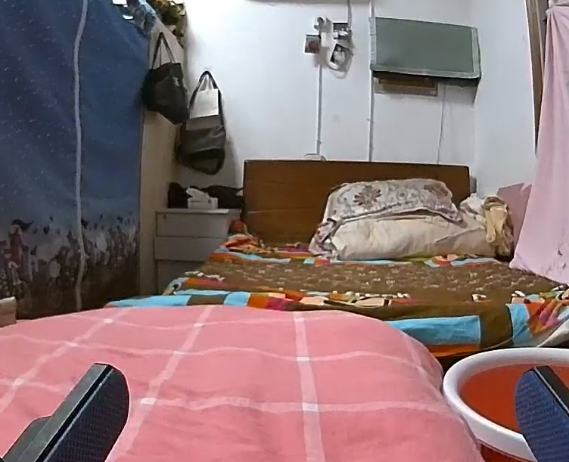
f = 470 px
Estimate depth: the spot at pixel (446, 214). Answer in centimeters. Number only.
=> 233
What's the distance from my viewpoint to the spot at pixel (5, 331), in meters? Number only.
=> 0.41
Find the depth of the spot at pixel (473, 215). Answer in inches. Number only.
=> 93
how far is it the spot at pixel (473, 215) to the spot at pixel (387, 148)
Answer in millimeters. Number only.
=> 793
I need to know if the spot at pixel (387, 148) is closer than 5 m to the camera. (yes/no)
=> yes
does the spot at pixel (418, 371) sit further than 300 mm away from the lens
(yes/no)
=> yes
